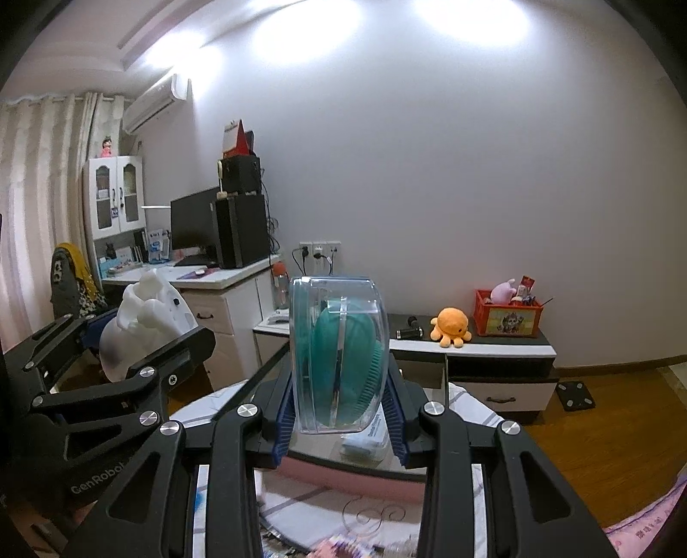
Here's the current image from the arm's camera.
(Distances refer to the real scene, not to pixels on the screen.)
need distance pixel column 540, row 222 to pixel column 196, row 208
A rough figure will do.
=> 199 centimetres.
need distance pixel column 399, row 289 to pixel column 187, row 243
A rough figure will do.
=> 137 centimetres.
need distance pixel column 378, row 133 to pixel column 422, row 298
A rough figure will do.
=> 90 centimetres.
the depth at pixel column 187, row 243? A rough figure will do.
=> 154 centimetres.
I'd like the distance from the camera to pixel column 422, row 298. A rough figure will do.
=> 136 centimetres.
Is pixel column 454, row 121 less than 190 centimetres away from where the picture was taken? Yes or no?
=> Yes.
